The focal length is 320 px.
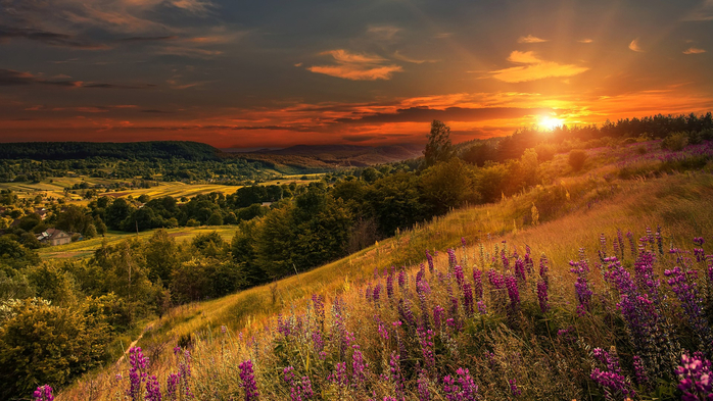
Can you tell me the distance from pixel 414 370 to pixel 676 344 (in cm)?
242

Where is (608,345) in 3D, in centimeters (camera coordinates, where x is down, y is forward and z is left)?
(137, 306, -237)

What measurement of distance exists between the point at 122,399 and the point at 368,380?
355 cm

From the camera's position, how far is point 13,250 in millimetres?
74250

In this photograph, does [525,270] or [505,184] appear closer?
[525,270]

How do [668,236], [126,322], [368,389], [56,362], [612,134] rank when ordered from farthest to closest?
[612,134] → [126,322] → [56,362] → [668,236] → [368,389]

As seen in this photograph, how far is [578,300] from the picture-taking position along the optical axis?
3619mm

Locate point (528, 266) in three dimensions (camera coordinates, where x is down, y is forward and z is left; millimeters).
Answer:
(1011, 4938, -2620)

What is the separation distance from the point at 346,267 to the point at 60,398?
12037mm

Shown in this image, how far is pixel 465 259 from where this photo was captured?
266 inches

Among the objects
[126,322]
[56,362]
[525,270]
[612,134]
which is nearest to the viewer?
[525,270]

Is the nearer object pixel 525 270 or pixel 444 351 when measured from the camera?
pixel 444 351

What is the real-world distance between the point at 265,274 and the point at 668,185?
155 feet

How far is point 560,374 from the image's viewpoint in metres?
2.91

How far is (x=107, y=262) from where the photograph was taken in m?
49.9

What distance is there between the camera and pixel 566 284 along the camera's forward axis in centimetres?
431

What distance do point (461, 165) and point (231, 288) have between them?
35.8 m

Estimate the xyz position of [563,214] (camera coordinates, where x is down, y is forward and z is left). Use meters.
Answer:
(0.61, 13.77, -8.78)

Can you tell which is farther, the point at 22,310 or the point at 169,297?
the point at 169,297

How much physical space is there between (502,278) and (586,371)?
1.49m

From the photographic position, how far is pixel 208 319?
17.7 metres

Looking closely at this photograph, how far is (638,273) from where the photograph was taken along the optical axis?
3.52m

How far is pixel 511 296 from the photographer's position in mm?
3752
